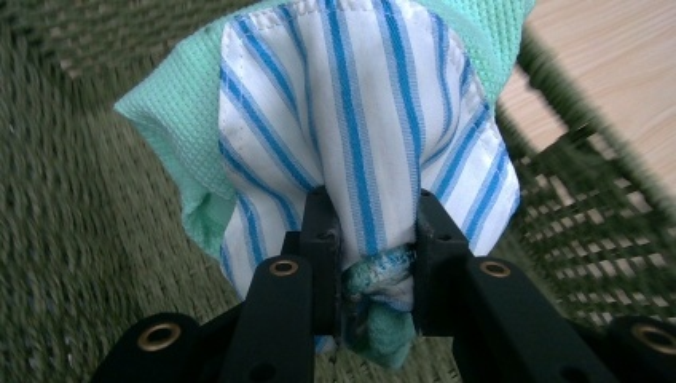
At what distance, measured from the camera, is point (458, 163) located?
0.104 metres

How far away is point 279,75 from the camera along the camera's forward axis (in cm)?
9.3

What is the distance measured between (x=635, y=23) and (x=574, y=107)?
25.4cm

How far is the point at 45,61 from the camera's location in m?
0.253

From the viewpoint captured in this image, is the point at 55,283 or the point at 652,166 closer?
the point at 55,283

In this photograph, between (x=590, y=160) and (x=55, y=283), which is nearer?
(x=590, y=160)

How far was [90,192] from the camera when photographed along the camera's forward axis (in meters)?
0.238

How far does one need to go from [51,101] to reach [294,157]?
0.798 feet

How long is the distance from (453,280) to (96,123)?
30.5 centimetres

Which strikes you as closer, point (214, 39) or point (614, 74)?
point (214, 39)

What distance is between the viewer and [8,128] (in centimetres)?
18.9

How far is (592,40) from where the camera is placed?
301 mm

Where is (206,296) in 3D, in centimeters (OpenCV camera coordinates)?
(-8.8, 7.0, 23.1)

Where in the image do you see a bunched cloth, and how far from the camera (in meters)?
(359, 120), 0.084 meters

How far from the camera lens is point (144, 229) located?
0.810 ft

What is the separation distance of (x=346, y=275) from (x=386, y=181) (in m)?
0.026

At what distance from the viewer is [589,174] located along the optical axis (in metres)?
0.157

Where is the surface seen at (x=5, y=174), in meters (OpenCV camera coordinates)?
(-0.168, -0.009, 0.174)
